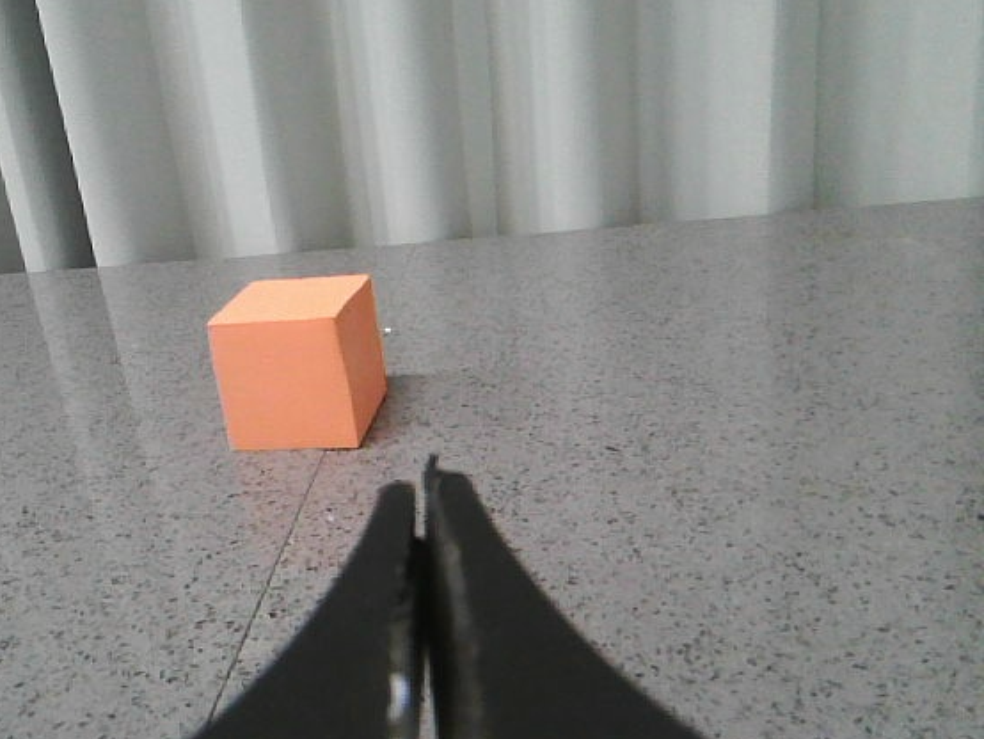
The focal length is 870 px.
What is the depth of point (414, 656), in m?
0.08
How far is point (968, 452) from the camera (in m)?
0.33
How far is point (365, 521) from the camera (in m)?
0.33
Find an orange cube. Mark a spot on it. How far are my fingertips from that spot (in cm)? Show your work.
Where the fingertips would meet: pixel (432, 542), depth ~ 11.7 cm
Orange cube: pixel (295, 363), depth ~ 37.6 cm
Forward = object depth - fingertip depth = 37.6 - 11.7 = 25.9 cm
Right of the fingertips ~ -5.2 cm
Down from the fingertips ~ -0.6 cm
Straight-line distance = sqrt(forward**2 + right**2 + down**2) = sqrt(25.9**2 + (-5.2)**2 + (-0.6)**2) = 26.4 cm
